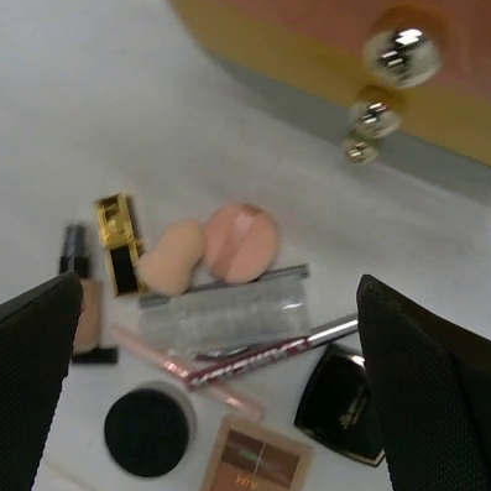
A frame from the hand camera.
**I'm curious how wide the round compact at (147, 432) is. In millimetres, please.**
Best guess: 62mm.

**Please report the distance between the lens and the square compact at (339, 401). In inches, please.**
That's 12.8in.

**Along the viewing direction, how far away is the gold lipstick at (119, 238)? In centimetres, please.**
Roughly 35.6cm.

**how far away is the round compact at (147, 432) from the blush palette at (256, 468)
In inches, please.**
Approximately 3.2in.

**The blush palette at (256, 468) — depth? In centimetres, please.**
34.6cm.

